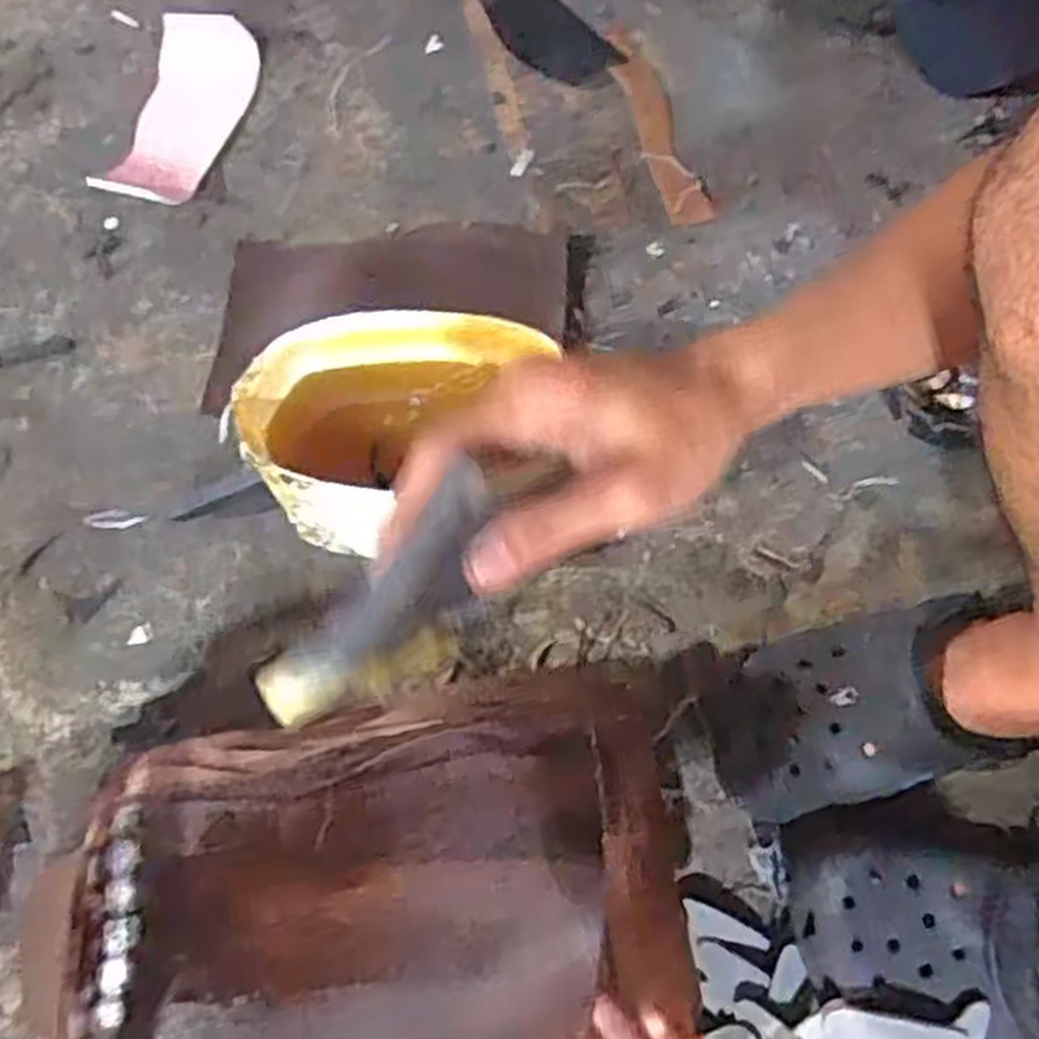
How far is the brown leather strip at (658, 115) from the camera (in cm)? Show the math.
Opposite edges: (614, 25), (694, 224)
Real span ≈ 19.3 cm
Span in pixels = √((694 - 614)² + (224 - 25)²) = 214 px
Focal length ≈ 950 px
Depth = focal length · real span / span in pixels = 950 · 19.3 / 214 = 85.7 cm
